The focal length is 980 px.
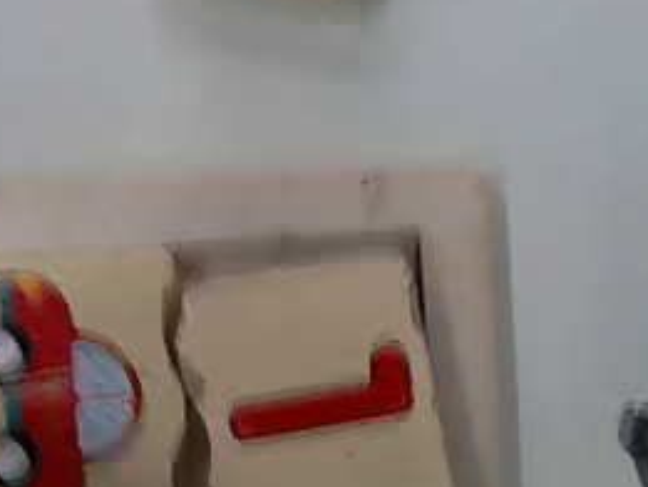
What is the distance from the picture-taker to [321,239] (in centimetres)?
11.5

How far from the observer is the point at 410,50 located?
12.0 cm

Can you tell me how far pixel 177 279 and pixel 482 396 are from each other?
3.8cm

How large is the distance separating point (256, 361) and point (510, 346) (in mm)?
30

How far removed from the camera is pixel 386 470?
0.359 feet

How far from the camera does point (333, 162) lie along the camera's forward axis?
0.384ft

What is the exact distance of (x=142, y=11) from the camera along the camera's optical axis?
0.117 m

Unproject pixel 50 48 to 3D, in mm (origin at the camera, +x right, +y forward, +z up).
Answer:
(-32, 115, 23)

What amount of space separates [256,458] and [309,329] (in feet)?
0.052

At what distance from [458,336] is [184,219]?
3.5 cm

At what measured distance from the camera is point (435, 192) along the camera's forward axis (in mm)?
118

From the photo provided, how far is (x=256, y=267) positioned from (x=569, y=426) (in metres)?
0.041

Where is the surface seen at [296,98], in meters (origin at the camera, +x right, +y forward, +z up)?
(-0.003, 0.118, 0.017)

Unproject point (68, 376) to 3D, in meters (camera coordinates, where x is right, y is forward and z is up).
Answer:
(-0.029, 0.107, -0.015)

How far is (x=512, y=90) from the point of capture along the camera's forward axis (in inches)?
4.76

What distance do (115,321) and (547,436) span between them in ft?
0.171

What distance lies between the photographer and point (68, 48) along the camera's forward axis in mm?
116

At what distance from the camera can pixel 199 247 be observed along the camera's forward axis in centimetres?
11.3
